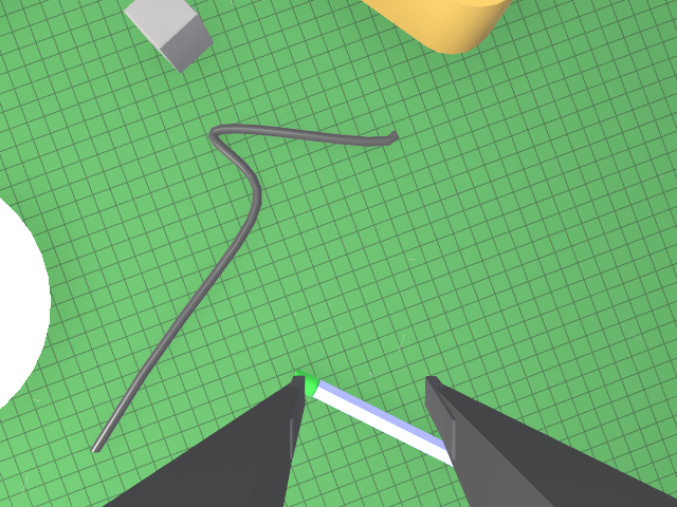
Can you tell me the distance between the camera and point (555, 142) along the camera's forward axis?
21.6 cm

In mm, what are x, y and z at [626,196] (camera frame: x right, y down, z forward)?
(169, -33, 216)

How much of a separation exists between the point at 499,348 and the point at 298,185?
150 mm

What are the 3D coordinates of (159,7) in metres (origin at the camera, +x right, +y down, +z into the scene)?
(-0.090, -0.124, 0.186)

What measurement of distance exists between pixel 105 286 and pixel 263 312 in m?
0.09

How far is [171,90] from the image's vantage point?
8.37 inches

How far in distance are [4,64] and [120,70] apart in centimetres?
6.6

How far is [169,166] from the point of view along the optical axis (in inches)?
8.36

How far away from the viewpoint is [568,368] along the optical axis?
21.5 cm

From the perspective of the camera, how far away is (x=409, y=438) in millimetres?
203

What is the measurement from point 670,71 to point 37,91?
0.37 metres

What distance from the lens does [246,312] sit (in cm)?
21.2

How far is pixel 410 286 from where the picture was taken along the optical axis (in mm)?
214

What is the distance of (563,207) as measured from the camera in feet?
0.71
